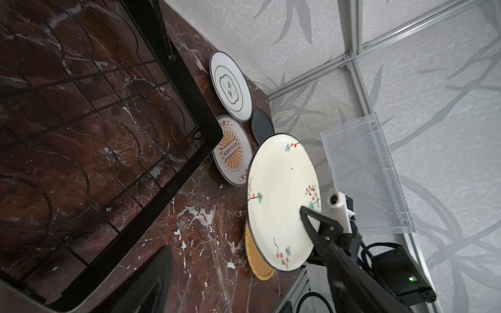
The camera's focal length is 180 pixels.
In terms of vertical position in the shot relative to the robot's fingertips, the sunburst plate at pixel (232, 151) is further up.
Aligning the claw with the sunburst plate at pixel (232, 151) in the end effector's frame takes 4.4 cm left and 11.6 cm down.
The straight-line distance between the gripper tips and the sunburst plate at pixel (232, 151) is 38.3 cm.
